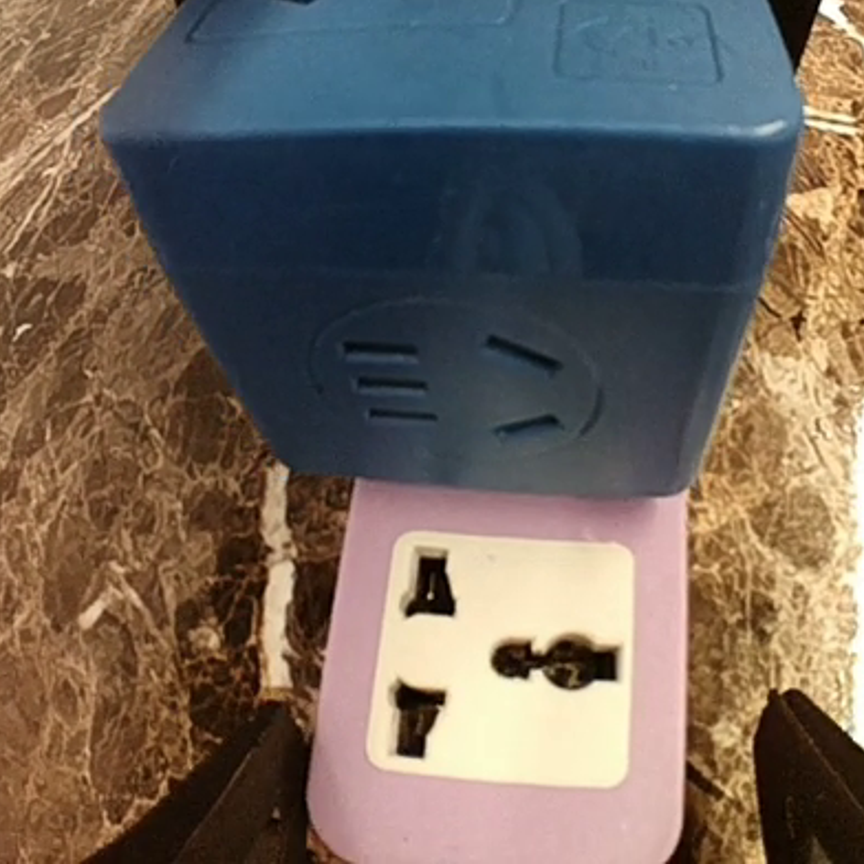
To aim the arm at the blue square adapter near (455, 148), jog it 0.7 centimeters to the left and 7.8 centimeters up.
